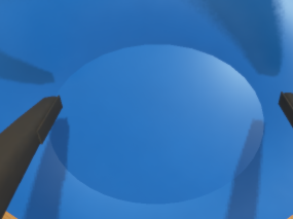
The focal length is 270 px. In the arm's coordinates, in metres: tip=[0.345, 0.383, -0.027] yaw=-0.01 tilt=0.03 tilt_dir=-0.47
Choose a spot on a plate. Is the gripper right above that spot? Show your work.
Plate: pixel (153, 91)
Going straight down, the gripper lands at: (168, 81)
Error right in the picture ≈ -0.008 m
Error up in the picture ≈ -0.006 m
Picture right, in the arm's axes = (cos(yaw), sin(yaw)) = (cos(-0.01), sin(-0.01)) = (1.000, -0.010)
Picture up, in the arm's axes = (-sin(yaw), cos(yaw)) = (0.010, 1.000)
Move = error right × picture right + error up × picture up = -0.008 × (1.000, -0.010) + (-0.006) × (0.010, 1.000) = (-0.008, -0.006) m
Goal = tip + move = (0.345, 0.383) + (-0.008, -0.006) = (0.337, 0.377) m
Length of the move = √((-0.008)² + (-0.006)²) = 0.010 m
Lined up (within 0.02 m)? 0.010 < 0.02, so yes
